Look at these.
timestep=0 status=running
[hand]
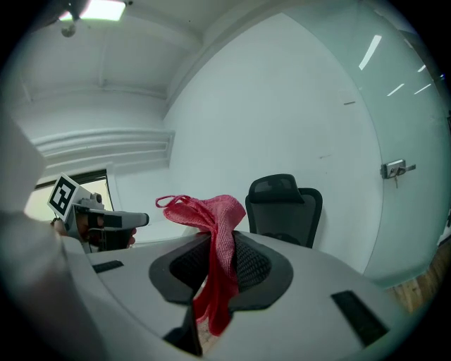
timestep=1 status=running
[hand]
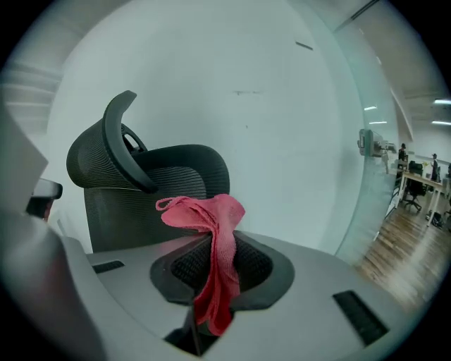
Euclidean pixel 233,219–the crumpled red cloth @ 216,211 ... 18 mm.
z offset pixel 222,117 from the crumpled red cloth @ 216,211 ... 156 mm.
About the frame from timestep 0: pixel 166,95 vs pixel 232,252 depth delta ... 1682 mm.
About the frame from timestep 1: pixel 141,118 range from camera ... 244 mm.
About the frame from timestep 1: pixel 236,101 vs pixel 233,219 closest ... Pixel 233,219.
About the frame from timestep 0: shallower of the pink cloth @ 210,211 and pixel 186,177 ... The pink cloth @ 210,211.
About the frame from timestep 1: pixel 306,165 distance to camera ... 281 mm.
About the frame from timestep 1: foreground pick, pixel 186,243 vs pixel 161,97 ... Pixel 186,243.
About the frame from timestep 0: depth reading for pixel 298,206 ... 540 mm.
